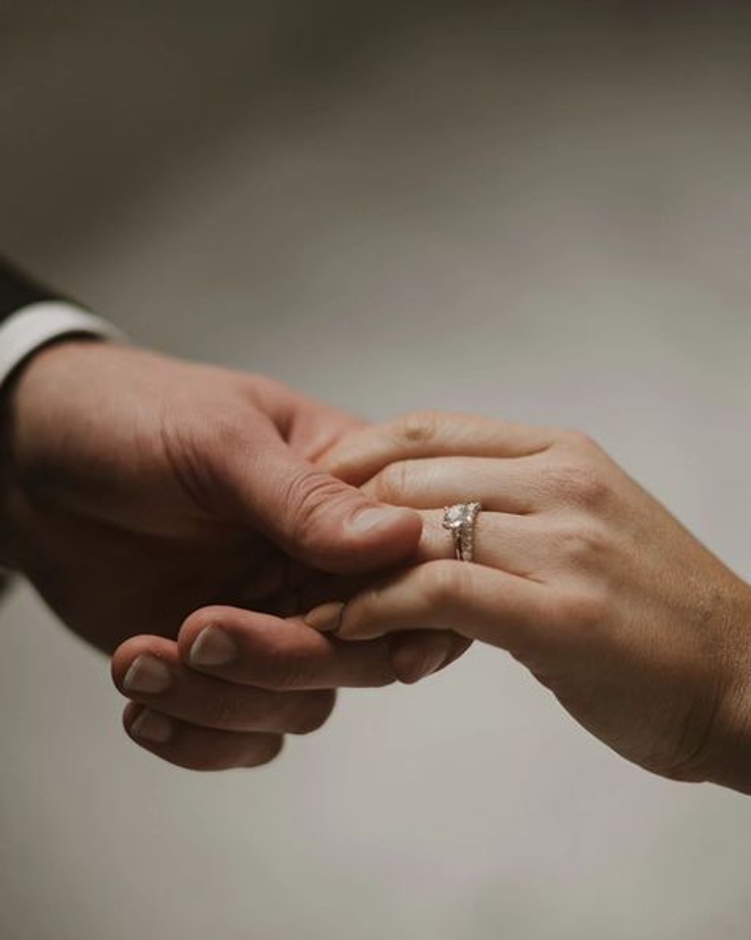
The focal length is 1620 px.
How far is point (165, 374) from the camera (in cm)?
62.8
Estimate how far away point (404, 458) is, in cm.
59.1
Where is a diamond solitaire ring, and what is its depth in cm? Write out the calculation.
Location: (463, 527)
Endpoints: (461, 503), (463, 560)
Size in pixels = √((463 − 461)² + (560 − 503)²) = 57 px
Real size ≈ 1.9 cm
Distance = focal length × real size ÷ size in pixels = 1620 × 1.9 ÷ 57 = 54.0 cm
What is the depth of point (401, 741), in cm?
66.5
